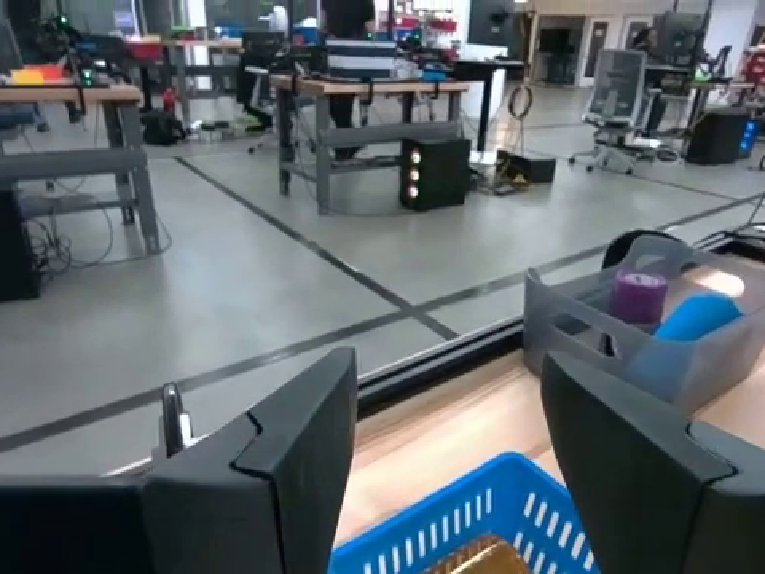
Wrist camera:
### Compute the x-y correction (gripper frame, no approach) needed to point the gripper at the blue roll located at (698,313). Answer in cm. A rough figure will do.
The in-plane displacement from the gripper axis to the blue roll located at (698,313) amounts to 20 cm right and 9 cm down.

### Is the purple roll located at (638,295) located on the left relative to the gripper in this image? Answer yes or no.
No.

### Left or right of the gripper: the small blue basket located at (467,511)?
Easy: right.

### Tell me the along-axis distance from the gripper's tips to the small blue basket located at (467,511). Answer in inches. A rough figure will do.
The small blue basket located at (467,511) is 4 in ahead.

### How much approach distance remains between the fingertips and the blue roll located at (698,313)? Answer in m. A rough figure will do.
Estimated 0.25 m.

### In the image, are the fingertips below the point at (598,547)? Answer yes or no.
No.

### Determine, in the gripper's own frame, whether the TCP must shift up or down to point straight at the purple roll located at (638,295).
For pointing at the purple roll located at (638,295), the required vertical shift in the gripper's frame is down.

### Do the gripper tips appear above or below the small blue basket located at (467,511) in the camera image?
In the camera image, the gripper tips are above the small blue basket located at (467,511).

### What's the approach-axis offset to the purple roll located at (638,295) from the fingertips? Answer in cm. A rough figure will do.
The purple roll located at (638,295): 33 cm.

